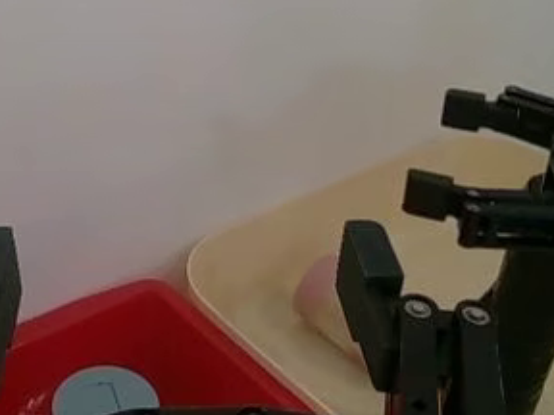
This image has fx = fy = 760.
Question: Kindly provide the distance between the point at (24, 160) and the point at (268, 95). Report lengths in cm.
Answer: approximately 17.3 cm

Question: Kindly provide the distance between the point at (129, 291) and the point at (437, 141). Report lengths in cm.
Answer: approximately 32.6 cm

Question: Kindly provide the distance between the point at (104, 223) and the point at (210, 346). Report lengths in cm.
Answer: approximately 9.1 cm

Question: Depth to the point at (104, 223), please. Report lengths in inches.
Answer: approximately 16.7 in

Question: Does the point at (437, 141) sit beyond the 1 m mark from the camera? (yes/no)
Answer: no

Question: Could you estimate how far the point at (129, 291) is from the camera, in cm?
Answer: approximately 45.2 cm

